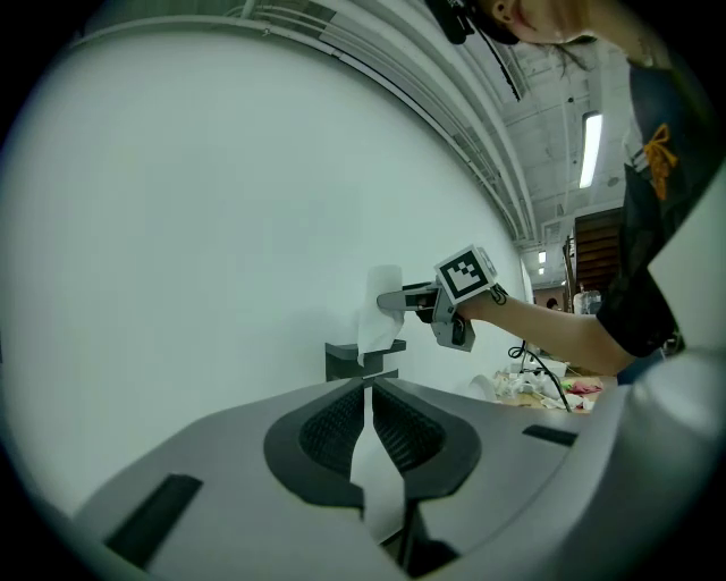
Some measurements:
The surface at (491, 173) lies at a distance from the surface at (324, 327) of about 243.7 cm.
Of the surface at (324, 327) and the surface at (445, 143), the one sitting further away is the surface at (445, 143).
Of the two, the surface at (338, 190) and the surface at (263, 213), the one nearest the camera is the surface at (263, 213).
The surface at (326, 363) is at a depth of 36.0 cm.
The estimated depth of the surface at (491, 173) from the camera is 150.4 cm.
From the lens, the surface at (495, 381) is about 94.2 cm away.
